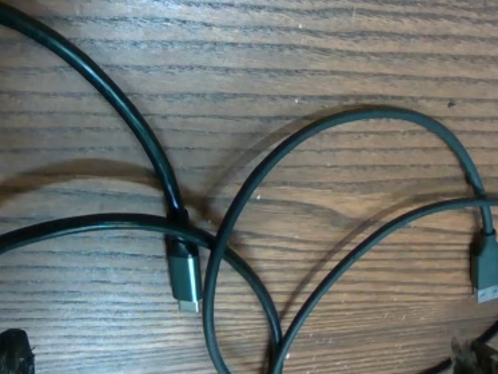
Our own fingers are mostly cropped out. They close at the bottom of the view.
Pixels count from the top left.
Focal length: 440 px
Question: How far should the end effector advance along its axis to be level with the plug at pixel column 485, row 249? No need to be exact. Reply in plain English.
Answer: Counting only the direction the gripper points, the plug at pixel column 485, row 249 is ahead of the jaw tips by 105 mm.

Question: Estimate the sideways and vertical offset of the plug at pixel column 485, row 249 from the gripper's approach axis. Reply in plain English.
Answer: In the gripper's own frame, pointing the fingers straight at the plug at pixel column 485, row 249 calls for a shift of 113 mm to the right and 38 mm down.

